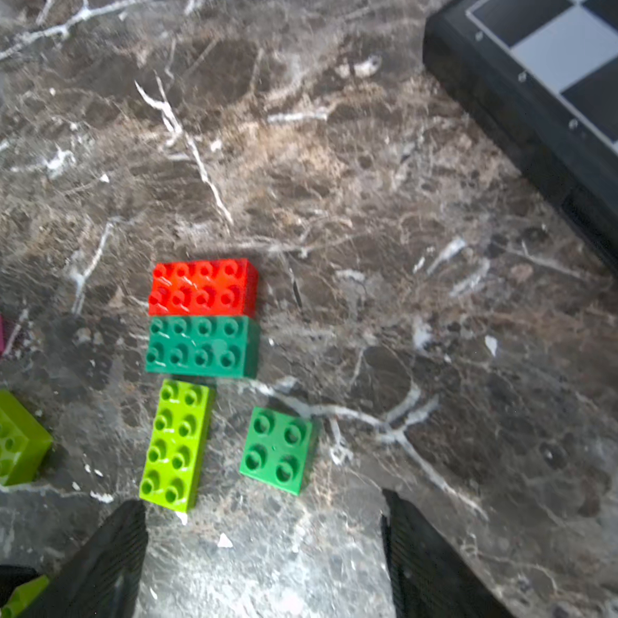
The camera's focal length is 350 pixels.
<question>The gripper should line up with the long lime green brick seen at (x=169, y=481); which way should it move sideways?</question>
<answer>left</answer>
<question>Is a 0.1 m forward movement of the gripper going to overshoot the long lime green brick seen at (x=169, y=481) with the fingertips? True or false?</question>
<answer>true</answer>
